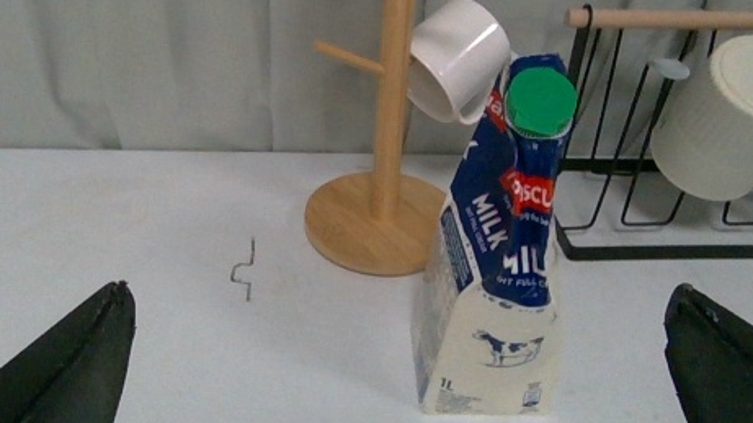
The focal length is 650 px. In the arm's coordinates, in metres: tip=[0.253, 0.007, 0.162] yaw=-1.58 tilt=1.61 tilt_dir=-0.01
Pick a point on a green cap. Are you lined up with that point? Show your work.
Green cap: pixel (541, 93)
Where the gripper would land if it went straight down: below the image
Offset right in the image ≈ 0.088 m
Offset up in the image ≈ 0.190 m
Image right, in the arm's axes = (cos(yaw), sin(yaw)) = (cos(-1.58), sin(-1.58)) = (-0.009, -1.000)
Image up, in the arm's axes = (-sin(yaw), cos(yaw)) = (1.000, -0.009)
Move = offset right * image right + offset up * image up = 0.088 * (-0.009, -1.000) + 0.190 * (1.000, -0.009) = (0.189, -0.090) m
Goal = tip + move = (0.253, 0.007) + (0.189, -0.090) = (0.442, -0.083) m
Distance to move = sqrt(0.189^2 + (-0.090)^2) = 0.209 m
Lined up (within 0.02 m)? 0.209 >= 0.02, so no
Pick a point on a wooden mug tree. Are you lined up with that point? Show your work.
Wooden mug tree: pixel (369, 219)
Where the gripper would land if it went straight down: below the image
Offset right in the image ≈ 0.033 m
Offset up in the image ≈ 0.355 m
Image right, in the arm's axes = (cos(yaw), sin(yaw)) = (cos(-1.58), sin(-1.58)) = (-0.009, -1.000)
Image up, in the arm's axes = (-sin(yaw), cos(yaw)) = (1.000, -0.009)
Move = offset right * image right + offset up * image up = 0.033 * (-0.009, -1.000) + 0.355 * (1.000, -0.009) = (0.355, -0.036) m
Goal = tip + move = (0.253, 0.007) + (0.355, -0.036) = (0.608, -0.029) m
Distance to move = sqrt(0.355^2 + (-0.036)^2) = 0.357 m
Lined up (within 0.02 m)? 0.357 >= 0.02, so no
